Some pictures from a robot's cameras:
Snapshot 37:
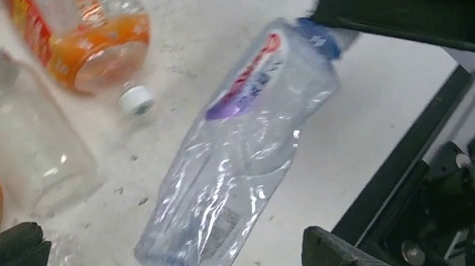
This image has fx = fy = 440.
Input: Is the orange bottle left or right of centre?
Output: left
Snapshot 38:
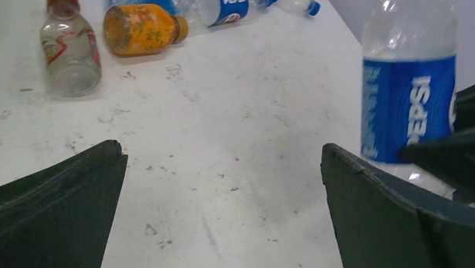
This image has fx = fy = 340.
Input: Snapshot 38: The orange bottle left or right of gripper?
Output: left
